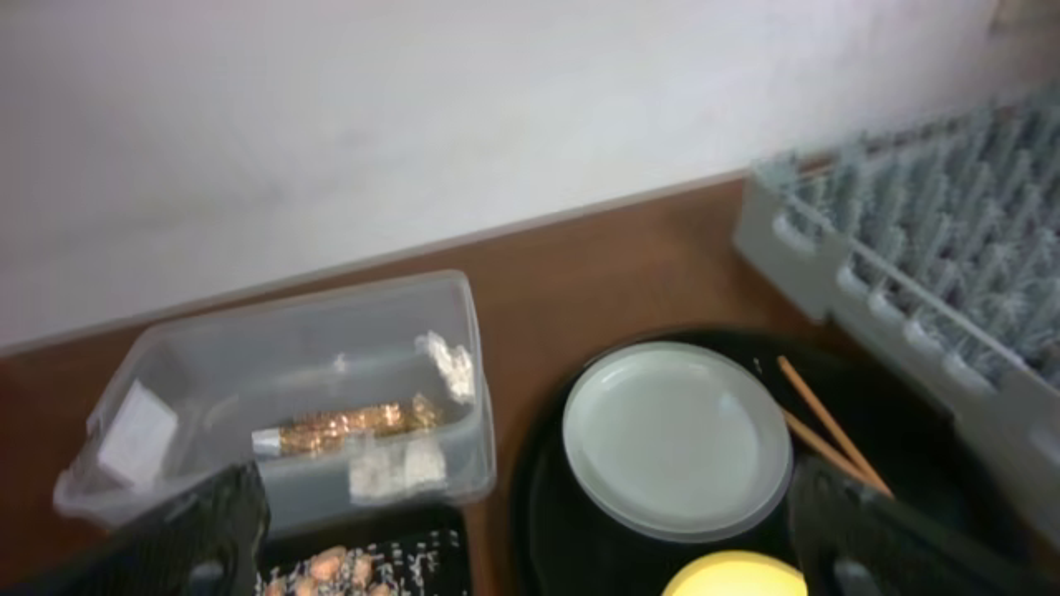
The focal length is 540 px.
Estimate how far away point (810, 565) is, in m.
0.088
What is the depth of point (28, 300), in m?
0.638
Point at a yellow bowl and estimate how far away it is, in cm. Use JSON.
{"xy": [731, 571], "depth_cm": 35.2}
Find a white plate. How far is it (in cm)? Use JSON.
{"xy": [674, 431], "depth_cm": 48.0}
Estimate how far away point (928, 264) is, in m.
0.564
